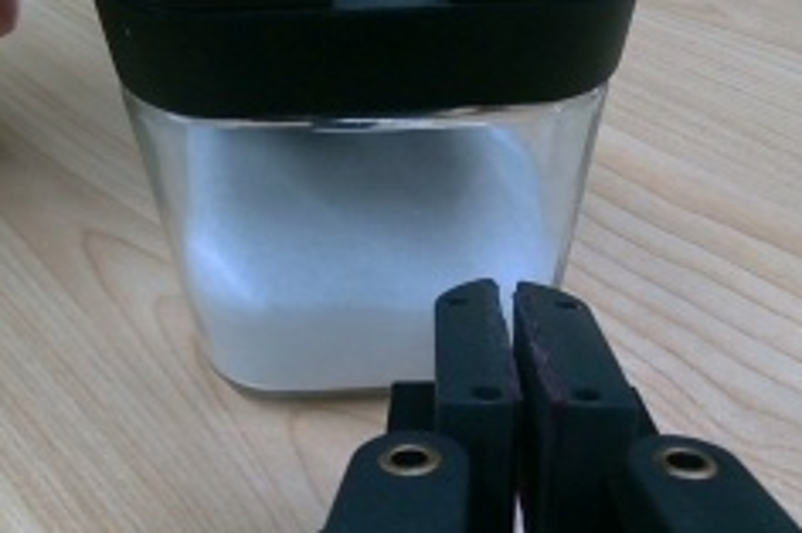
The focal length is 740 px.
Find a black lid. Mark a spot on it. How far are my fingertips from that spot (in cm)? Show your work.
Where the fingertips would meet: pixel (502, 362), depth ≈ 11.2 cm
Black lid: pixel (287, 15), depth ≈ 8.2 cm
Ahead = object depth - fingertip depth = 8.2 - 11.2 = -3.0 cm
Right of the fingertips ≈ -2.6 cm
Down from the fingertips ≈ -4.1 cm
Total distance = √(ahead² + right² + down²) = √((-3.0)² + (-2.6)² + (-4.1)²) = 5.7 cm
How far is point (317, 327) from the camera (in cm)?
12.8
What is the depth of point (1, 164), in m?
0.194
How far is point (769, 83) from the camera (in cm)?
23.7
